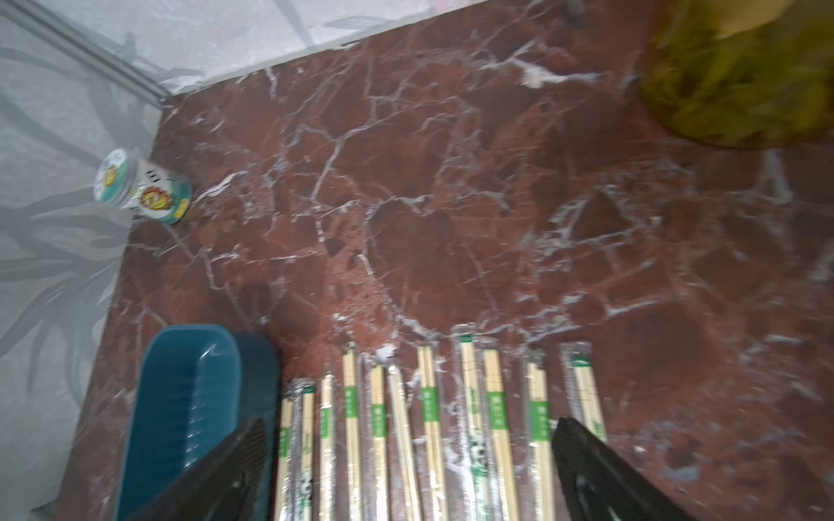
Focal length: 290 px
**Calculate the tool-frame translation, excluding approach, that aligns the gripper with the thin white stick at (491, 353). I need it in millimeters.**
Right: 70mm, down: 92mm

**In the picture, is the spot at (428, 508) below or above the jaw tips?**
Below

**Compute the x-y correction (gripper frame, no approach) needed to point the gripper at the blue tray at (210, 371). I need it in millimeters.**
Left: 262mm, down: 203mm

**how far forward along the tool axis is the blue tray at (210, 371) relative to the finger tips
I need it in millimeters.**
217mm

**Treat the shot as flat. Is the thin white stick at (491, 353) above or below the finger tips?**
Above

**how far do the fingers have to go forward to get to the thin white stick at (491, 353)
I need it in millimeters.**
132mm

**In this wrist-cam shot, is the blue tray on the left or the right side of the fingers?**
Left

